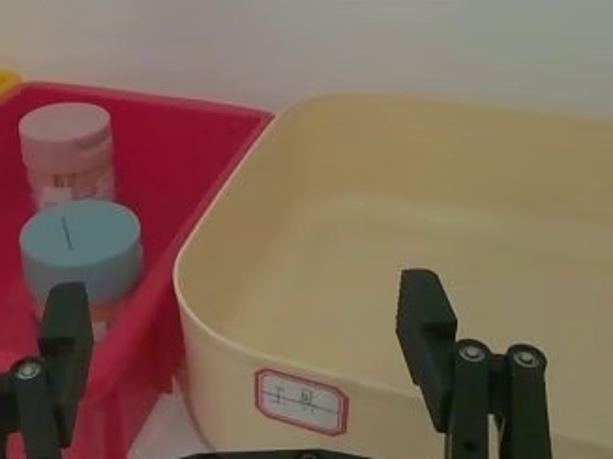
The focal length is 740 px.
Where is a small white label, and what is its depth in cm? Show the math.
Pixel: (293, 399)
Edges: (257, 390), (345, 415)
Size in the image = √((345 - 257)² + (415 - 390)²) = 91 px
Real size ≈ 3.1 cm
Distance from the camera = focal length × real size / size in the image = 740 × 3.1 / 91 = 25.2 cm
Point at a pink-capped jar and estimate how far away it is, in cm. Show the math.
Pixel: (68, 150)
Edges: (22, 159), (113, 147)
Size in the image = √((113 - 22)² + (159 - 147)²) = 92 px
Real size ≈ 4.9 cm
Distance from the camera = focal length × real size / size in the image = 740 × 4.9 / 92 = 39.4 cm
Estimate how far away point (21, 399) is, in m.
0.142
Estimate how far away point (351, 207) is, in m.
0.466
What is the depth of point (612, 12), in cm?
43.1
